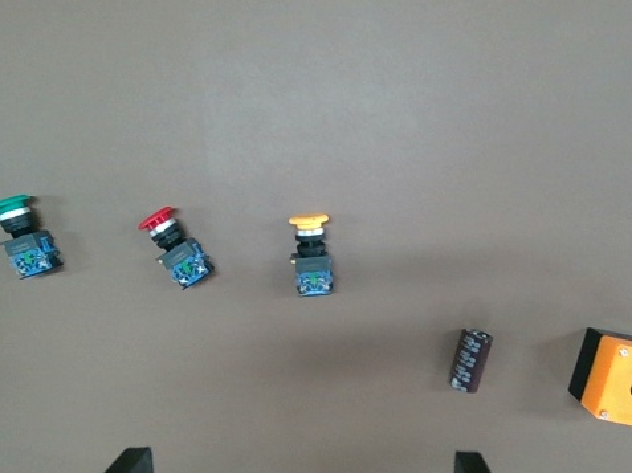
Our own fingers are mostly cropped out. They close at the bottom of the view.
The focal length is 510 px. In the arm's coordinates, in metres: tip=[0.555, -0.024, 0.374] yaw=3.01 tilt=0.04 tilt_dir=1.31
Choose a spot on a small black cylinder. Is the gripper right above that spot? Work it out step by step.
Small black cylinder: pixel (473, 347)
Going straight down, the gripper lands at: (330, 281)
Gap right in the picture ≈ 0.145 m
Gap up in the picture ≈ -0.070 m
Picture right, in the arm's axes = (cos(yaw), sin(yaw)) = (cos(3.01), sin(3.01)) = (-0.991, 0.131)
Picture up, in the arm's axes = (-sin(yaw), cos(yaw)) = (-0.131, -0.991)
Move = gap right × picture right + gap up × picture up = 0.145 × (-0.991, 0.131) + (-0.070) × (-0.131, -0.991) = (-0.135, 0.088) m
Goal = tip + move = (0.555, -0.024) + (-0.135, 0.088) = (0.420, 0.064) m
Length of the move = √((-0.135)² + 0.088²) = 0.161 m
Lined up (within 0.02 m)? 0.161 ≥ 0.02, so no
